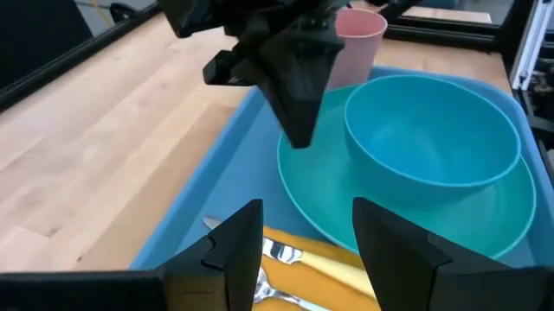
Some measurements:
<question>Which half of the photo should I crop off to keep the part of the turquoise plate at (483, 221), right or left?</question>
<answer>left</answer>
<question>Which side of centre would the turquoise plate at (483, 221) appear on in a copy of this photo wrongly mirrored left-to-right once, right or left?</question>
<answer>left</answer>
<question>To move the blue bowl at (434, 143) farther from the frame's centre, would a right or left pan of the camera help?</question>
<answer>left</answer>
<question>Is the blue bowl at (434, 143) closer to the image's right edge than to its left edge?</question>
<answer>yes</answer>
